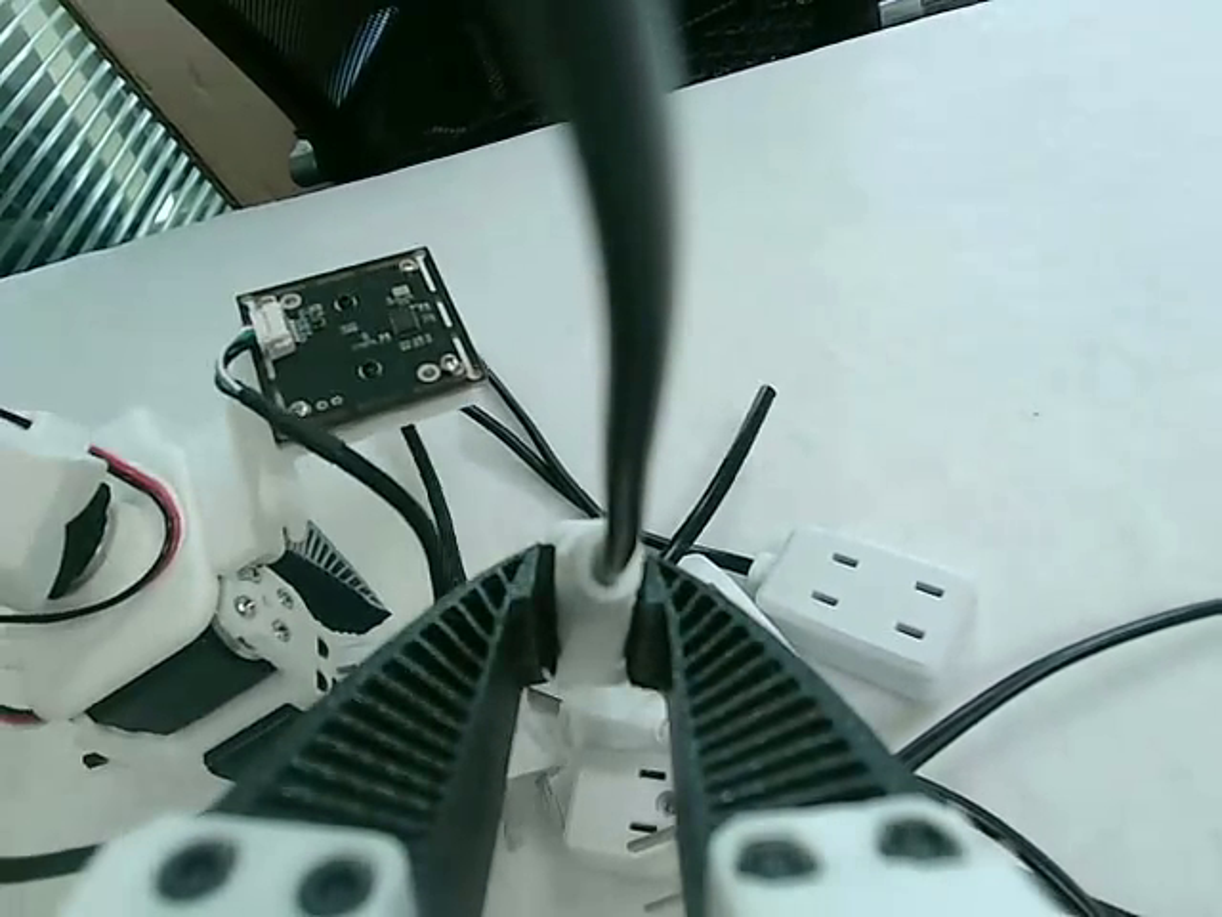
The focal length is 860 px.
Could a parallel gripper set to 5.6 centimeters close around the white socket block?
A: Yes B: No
A: Yes
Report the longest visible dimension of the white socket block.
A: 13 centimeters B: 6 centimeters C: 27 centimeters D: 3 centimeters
B: 6 centimeters
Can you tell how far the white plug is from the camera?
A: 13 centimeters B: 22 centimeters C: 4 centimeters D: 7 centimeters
A: 13 centimeters
